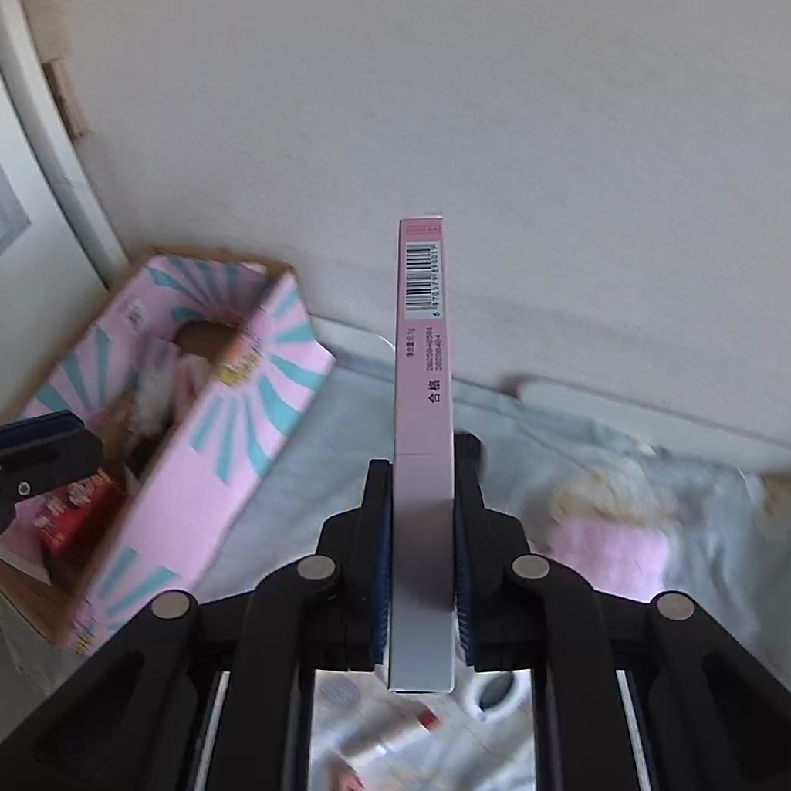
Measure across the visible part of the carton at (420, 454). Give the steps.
True span ≈ 1.3 cm
Edge pixels: (394, 454), (453, 455)
Span in the image = √((453 - 394)² + (455 - 454)²) = 59 px
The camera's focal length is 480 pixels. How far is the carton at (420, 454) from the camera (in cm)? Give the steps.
Distance from the camera = focal length × true span / span in the image = 480 × 1.3 / 59 = 10.6 cm
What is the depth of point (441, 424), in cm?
10.5
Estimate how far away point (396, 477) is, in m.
0.099
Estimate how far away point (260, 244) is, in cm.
35.5
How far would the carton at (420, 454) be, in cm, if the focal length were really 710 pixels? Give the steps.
Distance from the camera = focal length × true span / span in the image = 710 × 1.3 / 59 = 15.6 cm
